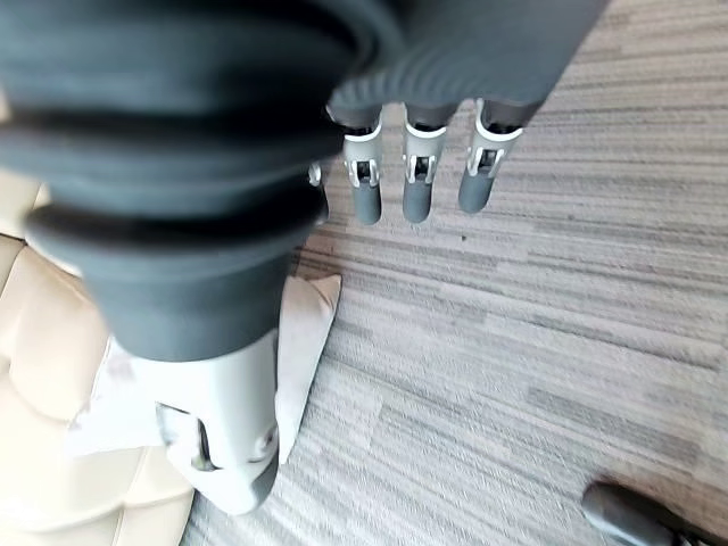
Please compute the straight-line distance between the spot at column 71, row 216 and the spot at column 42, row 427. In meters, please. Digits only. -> 0.862
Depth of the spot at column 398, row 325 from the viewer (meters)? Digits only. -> 0.762
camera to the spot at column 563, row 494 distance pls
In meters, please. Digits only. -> 0.549
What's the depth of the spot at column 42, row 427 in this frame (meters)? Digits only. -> 0.677
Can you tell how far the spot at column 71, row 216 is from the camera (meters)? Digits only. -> 0.051
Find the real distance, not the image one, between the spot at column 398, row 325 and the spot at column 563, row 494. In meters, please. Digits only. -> 0.385
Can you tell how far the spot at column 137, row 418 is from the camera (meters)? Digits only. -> 0.616
